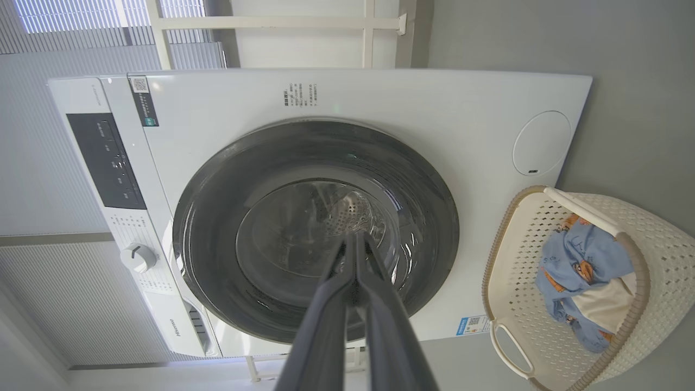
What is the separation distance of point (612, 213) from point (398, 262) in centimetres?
31.1

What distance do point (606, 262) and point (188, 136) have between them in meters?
0.58

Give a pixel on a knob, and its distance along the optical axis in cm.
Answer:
(138, 257), 43.3 cm

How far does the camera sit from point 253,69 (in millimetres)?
349

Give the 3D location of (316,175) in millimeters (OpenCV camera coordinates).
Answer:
(-42, -28, 396)

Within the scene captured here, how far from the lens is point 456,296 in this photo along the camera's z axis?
1.865ft

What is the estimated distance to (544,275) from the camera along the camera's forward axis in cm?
42.9

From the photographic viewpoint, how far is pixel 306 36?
1097 millimetres

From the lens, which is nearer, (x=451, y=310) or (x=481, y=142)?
(x=481, y=142)

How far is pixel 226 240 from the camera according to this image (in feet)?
1.45

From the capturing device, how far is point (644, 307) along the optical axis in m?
0.25

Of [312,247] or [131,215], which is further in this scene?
[312,247]

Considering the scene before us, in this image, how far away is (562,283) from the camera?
39.2cm

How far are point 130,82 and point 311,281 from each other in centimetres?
44.1

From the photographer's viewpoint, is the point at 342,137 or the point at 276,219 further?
the point at 276,219

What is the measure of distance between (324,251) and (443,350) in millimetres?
712

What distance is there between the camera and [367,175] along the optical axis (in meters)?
0.40

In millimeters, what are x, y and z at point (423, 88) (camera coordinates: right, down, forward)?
(110, -148, 376)
